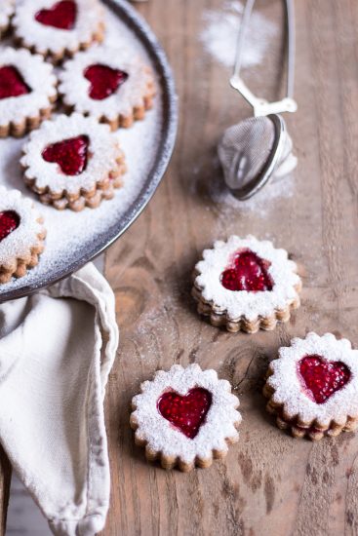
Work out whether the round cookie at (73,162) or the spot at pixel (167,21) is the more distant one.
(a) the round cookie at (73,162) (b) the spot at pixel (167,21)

b

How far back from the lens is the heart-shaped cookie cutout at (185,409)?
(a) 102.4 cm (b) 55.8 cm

b

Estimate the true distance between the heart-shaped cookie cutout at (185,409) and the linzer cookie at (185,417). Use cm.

0.4 cm

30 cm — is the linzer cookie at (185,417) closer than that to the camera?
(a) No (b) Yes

a

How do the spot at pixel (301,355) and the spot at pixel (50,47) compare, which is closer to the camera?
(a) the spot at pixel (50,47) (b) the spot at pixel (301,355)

b

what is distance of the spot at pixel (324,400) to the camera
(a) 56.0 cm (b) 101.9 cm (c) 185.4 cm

a

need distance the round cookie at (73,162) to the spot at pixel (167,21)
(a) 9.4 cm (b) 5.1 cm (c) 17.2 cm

c

